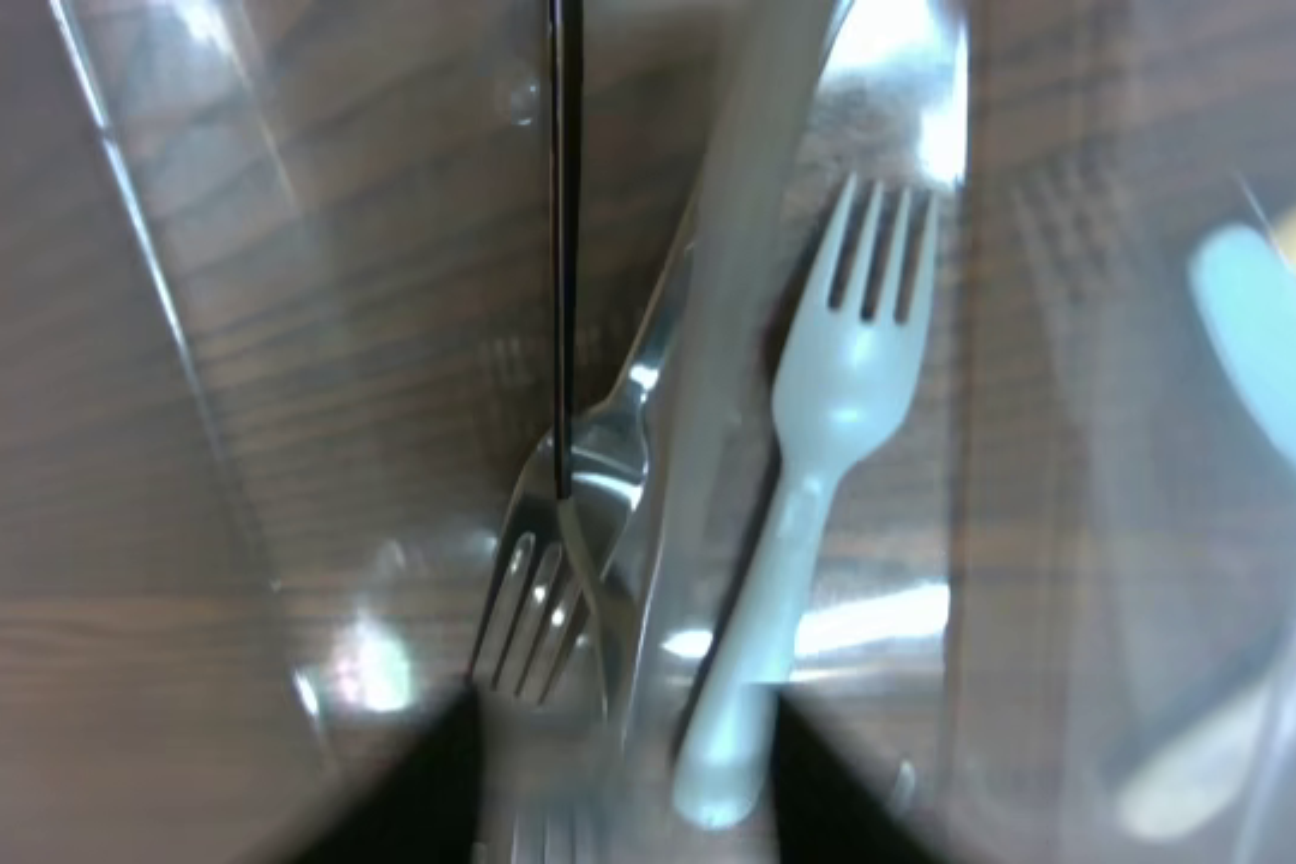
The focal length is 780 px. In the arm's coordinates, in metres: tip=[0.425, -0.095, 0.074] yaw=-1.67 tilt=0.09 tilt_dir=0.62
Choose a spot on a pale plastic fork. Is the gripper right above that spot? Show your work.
Pale plastic fork: pixel (819, 459)
Where the gripper would land: (648, 452)
Error right in the image ≈ 0.035 m
Error up in the image ≈ 0.003 m
Image right, in the arm's axes = (cos(yaw), sin(yaw)) = (cos(-1.67), sin(-1.67)) = (-0.099, -0.995)
Image up, in the arm's axes = (-sin(yaw), cos(yaw)) = (0.995, -0.099)
Move = error right × image right + error up × image up = 0.035 × (-0.099, -0.995) + 0.003 × (0.995, -0.099) = (0.000, -0.035) m
Target = tip + move = (0.425, -0.095) + (0.000, -0.035) = (0.425, -0.130) m
Distance to move = √(0.000² + (-0.035)²) = 0.035 m
Lined up (within 0.02 m)? 0.035 ≥ 0.02, so no
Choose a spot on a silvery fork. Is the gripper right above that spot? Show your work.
Silvery fork: pixel (577, 517)
Where the gripper would land: (648, 452)
Error right in the image ≈ -0.015 m
Error up in the image ≈ -0.017 m
Image right, in the arm's axes = (cos(yaw), sin(yaw)) = (cos(-1.67), sin(-1.67)) = (-0.099, -0.995)
Image up, in the arm's axes = (-sin(yaw), cos(yaw)) = (0.995, -0.099)
Move = error right × image right + error up × image up = -0.015 × (-0.099, -0.995) + (-0.017) × (0.995, -0.099) = (-0.015, 0.017) m
Target = tip + move = (0.425, -0.095) + (-0.015, 0.017) = (0.410, -0.078) m
Distance to move = √((-0.015)² + 0.017²) = 0.023 m
Lined up (within 0.02 m)? 0.023 ≥ 0.02, so no
